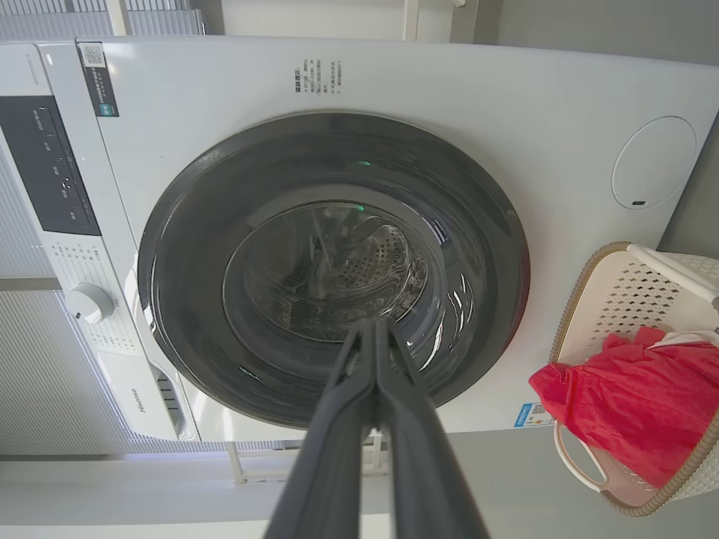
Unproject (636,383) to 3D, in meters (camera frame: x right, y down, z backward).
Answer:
(0.303, 0.125, -0.395)

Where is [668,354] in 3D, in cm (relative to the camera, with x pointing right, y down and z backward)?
(33.2, 9.2, -38.6)

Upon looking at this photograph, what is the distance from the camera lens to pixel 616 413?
0.421 meters

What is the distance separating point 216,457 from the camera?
1737 mm

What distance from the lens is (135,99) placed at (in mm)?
352

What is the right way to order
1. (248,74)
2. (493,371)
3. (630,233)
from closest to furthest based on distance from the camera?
(248,74) < (630,233) < (493,371)

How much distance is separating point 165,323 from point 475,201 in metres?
0.392

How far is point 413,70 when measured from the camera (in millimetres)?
352

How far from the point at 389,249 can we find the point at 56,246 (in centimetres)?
41.1

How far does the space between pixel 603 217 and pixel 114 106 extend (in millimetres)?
559

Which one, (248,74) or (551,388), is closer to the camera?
(248,74)

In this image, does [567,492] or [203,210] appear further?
[567,492]

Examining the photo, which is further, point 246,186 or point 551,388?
point 551,388

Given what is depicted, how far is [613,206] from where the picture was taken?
444mm

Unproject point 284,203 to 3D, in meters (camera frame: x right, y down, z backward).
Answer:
(-0.088, -0.076, -0.426)

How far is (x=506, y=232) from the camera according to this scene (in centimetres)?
40.5

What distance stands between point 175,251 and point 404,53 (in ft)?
1.023

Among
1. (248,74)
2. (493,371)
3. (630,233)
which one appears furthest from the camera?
(493,371)

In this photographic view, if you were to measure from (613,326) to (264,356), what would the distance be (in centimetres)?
48.2

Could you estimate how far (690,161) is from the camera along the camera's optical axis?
1.376 ft

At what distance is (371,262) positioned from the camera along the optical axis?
50.8cm

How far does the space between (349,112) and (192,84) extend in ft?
0.499

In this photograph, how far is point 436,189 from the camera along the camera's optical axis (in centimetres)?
38.9
